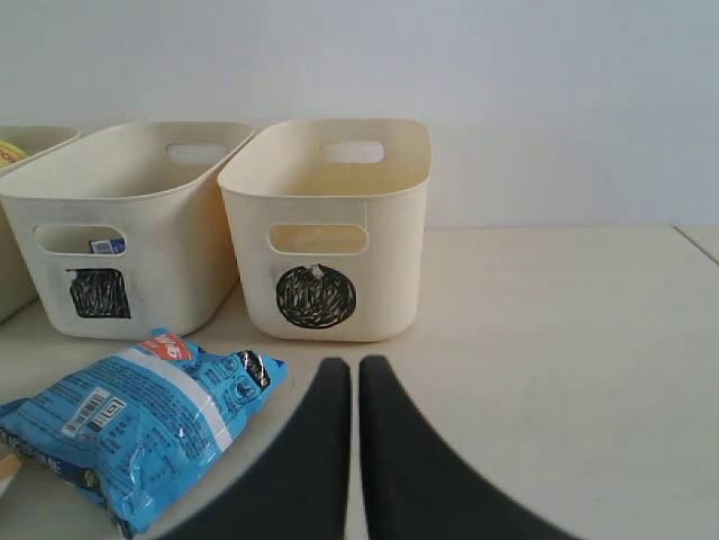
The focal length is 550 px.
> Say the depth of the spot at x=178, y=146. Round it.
66 cm.
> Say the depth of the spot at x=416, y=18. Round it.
58 cm.
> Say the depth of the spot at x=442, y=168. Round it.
66 cm.
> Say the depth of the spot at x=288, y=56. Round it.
60 cm.
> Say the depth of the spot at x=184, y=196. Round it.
45 cm.
